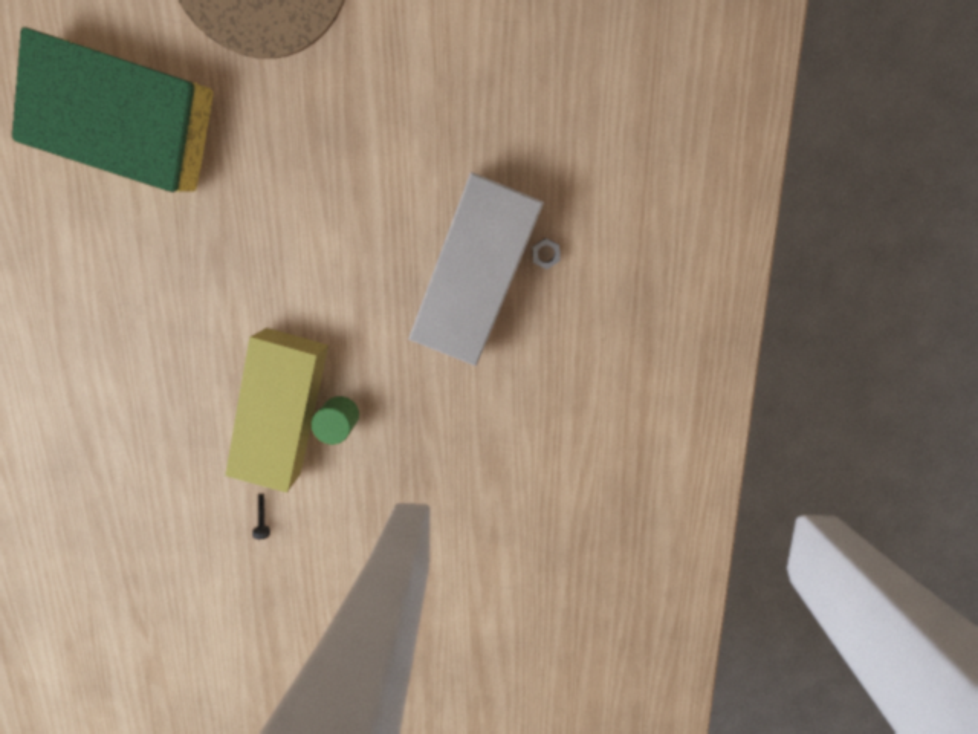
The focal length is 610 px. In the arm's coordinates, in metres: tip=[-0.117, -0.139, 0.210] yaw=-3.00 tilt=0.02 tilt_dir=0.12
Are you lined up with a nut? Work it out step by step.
Nut: at (546, 263)
Going straight down, the gripper lands at: (540, 284)
Offset right in the image ≈ 0.002 m
Offset up in the image ≈ 0.014 m
Image right, in the arm's axes = (cos(yaw), sin(yaw)) = (cos(-3.00), sin(-3.00)) = (-0.990, -0.141)
Image up, in the arm's axes = (-sin(yaw), cos(yaw)) = (0.141, -0.990)
Move = offset right × image right + offset up × image up = 0.002 × (-0.990, -0.141) + 0.014 × (0.141, -0.990) = (0.000, -0.014) m
New position = tip + move = (-0.117, -0.139) + (0.000, -0.014) = (-0.117, -0.153) m
Distance to move = √(0.000² + (-0.014)²) = 0.014 m
Lined up (within 0.02 m)? 0.014 < 0.02, so yes
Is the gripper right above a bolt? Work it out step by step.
Bolt: at (260, 529)
Going straight down, the gripper lands at: (540, 284)
Offset right in the image ≈ -0.189 m
Offset up in the image ≈ -0.178 m
Image right, in the arm's axes = (cos(yaw), sin(yaw)) = (cos(-3.00), sin(-3.00)) = (-0.990, -0.141)
Image up, in the arm's axes = (-sin(yaw), cos(yaw)) = (0.141, -0.990)
Move = offset right × image right + offset up × image up = -0.189 × (-0.990, -0.141) + (-0.178) × (0.141, -0.990) = (0.162, 0.203) m
New position = tip + move = (-0.117, -0.139) + (0.162, 0.203) = (0.045, 0.064) m
Distance to move = √(0.162² + 0.203²) = 0.260 m
Lined up (within 0.02 m)? 0.260 ≥ 0.02, so no
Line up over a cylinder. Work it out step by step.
Cylinder: at (335, 419)
Going straight down, the gripper lands at: (540, 284)
Offset right in the image ≈ -0.126 m
Offset up in the image ≈ -0.086 m
Image right, in the arm's axes = (cos(yaw), sin(yaw)) = (cos(-3.00), sin(-3.00)) = (-0.990, -0.141)
Image up, in the arm's axes = (-sin(yaw), cos(yaw)) = (0.141, -0.990)
Move = offset right × image right + offset up × image up = -0.126 × (-0.990, -0.141) + (-0.086) × (0.141, -0.990) = (0.113, 0.103) m
New position = tip + move = (-0.117, -0.139) + (0.113, 0.103) = (-0.004, -0.036) m
Distance to move = √(0.113² + 0.103²) = 0.153 m
Lined up before moving (within 0.02 m)? 0.153 ≥ 0.02, so no
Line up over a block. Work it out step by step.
Block: at (476, 268)
Going straight down, the gripper lands at: (540, 284)
Offset right in the image ≈ -0.039 m
Offset up in the image ≈ 0.013 m
Image right, in the arm's axes = (cos(yaw), sin(yaw)) = (cos(-3.00), sin(-3.00)) = (-0.990, -0.141)
Image up, in the arm's axes = (-sin(yaw), cos(yaw)) = (0.141, -0.990)
Move = offset right × image right + offset up × image up = -0.039 × (-0.990, -0.141) + 0.013 × (0.141, -0.990) = (0.040, -0.007) m
New position = tip + move = (-0.117, -0.139) + (0.040, -0.007) = (-0.077, -0.146) m
Distance to move = √(0.040² + (-0.007)²) = 0.041 m
Lined up before moving (within 0.02 m)? 0.041 ≥ 0.02, so no
